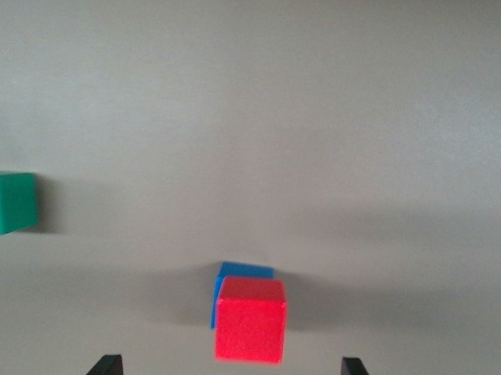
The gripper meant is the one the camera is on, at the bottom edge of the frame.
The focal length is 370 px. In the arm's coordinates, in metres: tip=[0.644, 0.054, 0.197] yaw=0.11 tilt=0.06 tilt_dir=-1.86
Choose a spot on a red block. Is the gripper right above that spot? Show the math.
Red block: at (250, 319)
Going straight down, the gripper lands at: (252, 259)
Gap right in the picture ≈ 0.002 m
Gap up in the picture ≈ -0.022 m
Picture right, in the arm's axes = (cos(yaw), sin(yaw)) = (cos(0.11), sin(0.11)) = (0.994, 0.110)
Picture up, in the arm's axes = (-sin(yaw), cos(yaw)) = (-0.110, 0.994)
Move = gap right · picture right + gap up · picture up = 0.002 · (0.994, 0.110) + (-0.022) · (-0.110, 0.994) = (0.004, -0.022) m
Goal = tip + move = (0.644, 0.054) + (0.004, -0.022) = (0.648, 0.032) m
Length of the move = √(0.004² + (-0.022)²) = 0.022 m
Lined up (within 0.02 m)? 0.022 ≥ 0.02, so no
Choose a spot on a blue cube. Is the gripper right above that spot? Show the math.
Blue cube: at (244, 272)
Going straight down, the gripper lands at: (252, 259)
Gap right in the picture ≈ -0.006 m
Gap up in the picture ≈ -0.010 m
Picture right, in the arm's axes = (cos(yaw), sin(yaw)) = (cos(0.11), sin(0.11)) = (0.994, 0.110)
Picture up, in the arm's axes = (-sin(yaw), cos(yaw)) = (-0.110, 0.994)
Move = gap right · picture right + gap up · picture up = -0.006 · (0.994, 0.110) + (-0.010) · (-0.110, 0.994) = (-0.005, -0.011) m
Goal = tip + move = (0.644, 0.054) + (-0.005, -0.011) = (0.639, 0.043) m
Length of the move = √((-0.005)² + (-0.011)²) = 0.012 m
Lined up (within 0.02 m)? 0.012 < 0.02, so yes
